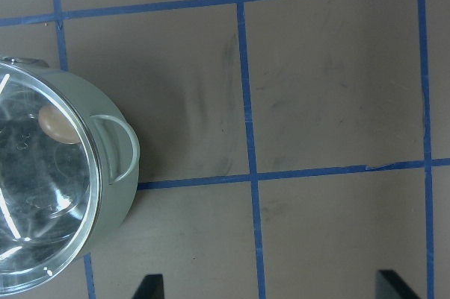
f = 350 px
<question>Where does the brown egg sit relative to the end effector, in its frame, along all three axes, in centimeters? No need to be exact. Reply in plain English.</question>
<answer>23 centimetres left, 7 centimetres up and 25 centimetres forward in the hand's frame.</answer>
